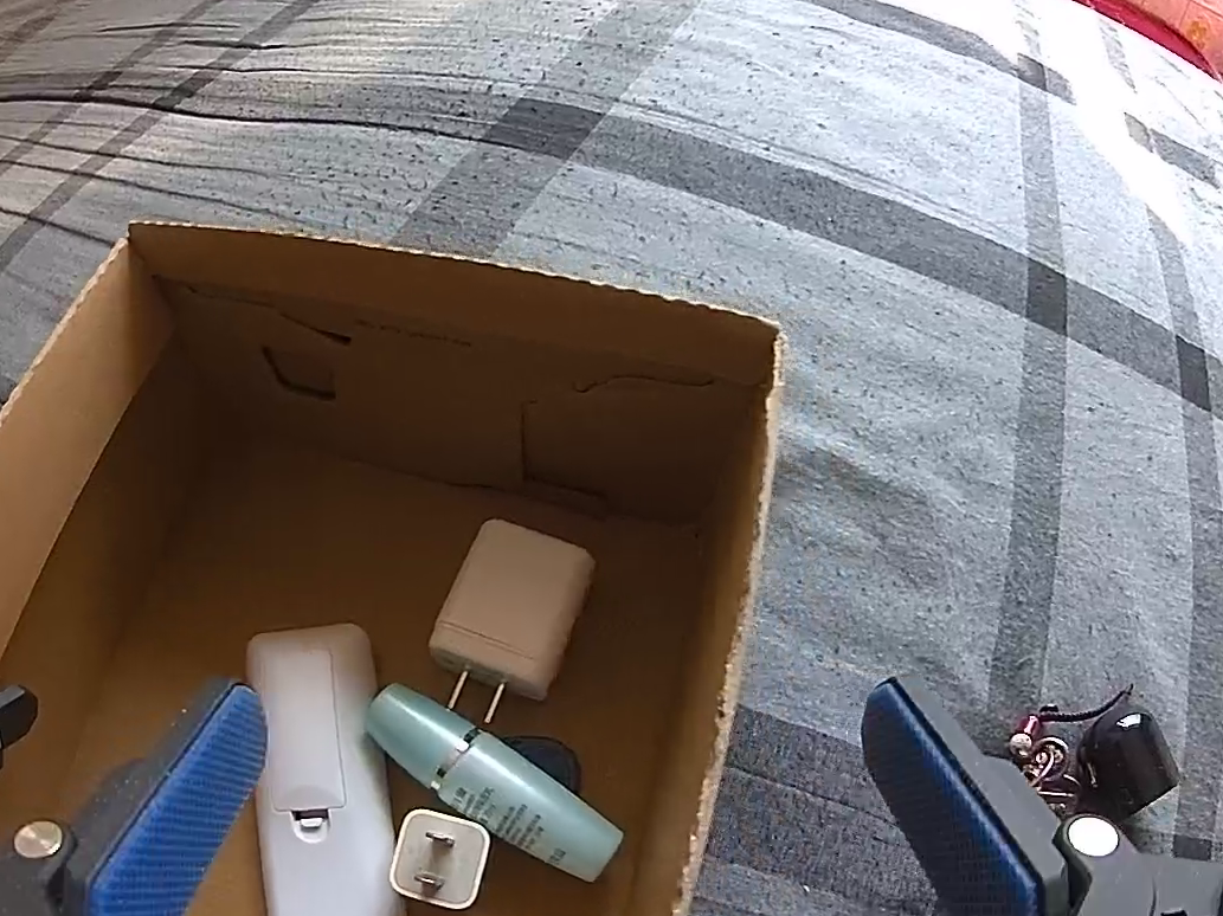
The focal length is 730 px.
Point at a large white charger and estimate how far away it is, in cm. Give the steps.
Position in the image: (513, 611)
Endpoints: (445, 602), (565, 647)
Apparent span = √((565 − 445)² + (647 − 602)²) = 128 px
Physical span ≈ 4.1 cm
Depth = focal length × physical span / apparent span = 730 × 4.1 / 128 = 23.4 cm
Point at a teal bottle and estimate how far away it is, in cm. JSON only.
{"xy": [495, 782], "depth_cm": 20.1}
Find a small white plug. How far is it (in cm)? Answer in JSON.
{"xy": [442, 859], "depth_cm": 18.8}
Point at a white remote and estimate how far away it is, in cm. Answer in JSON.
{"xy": [329, 818], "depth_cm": 20.0}
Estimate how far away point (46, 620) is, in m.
0.197
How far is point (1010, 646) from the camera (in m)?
0.244
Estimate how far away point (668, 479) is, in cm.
24.8
